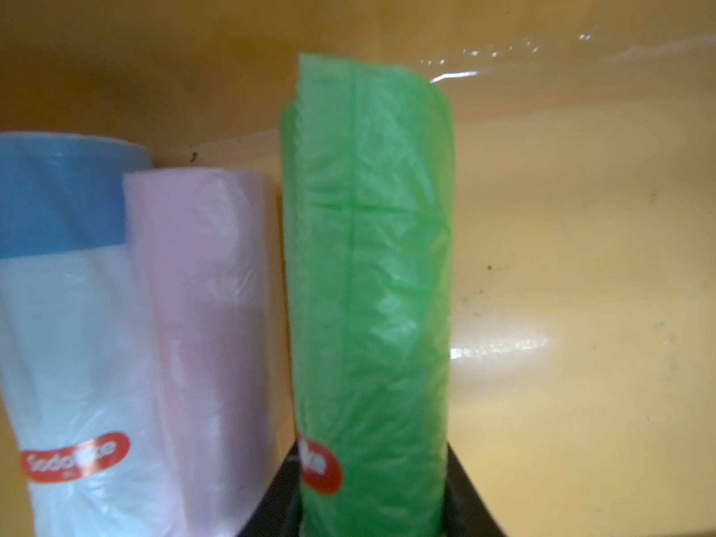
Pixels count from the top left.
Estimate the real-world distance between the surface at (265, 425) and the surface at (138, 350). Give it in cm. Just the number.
4.3
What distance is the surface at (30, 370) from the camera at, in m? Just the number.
0.086
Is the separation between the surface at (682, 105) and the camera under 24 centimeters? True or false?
true
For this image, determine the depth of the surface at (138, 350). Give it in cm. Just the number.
9.3
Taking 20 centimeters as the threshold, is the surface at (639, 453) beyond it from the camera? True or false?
false
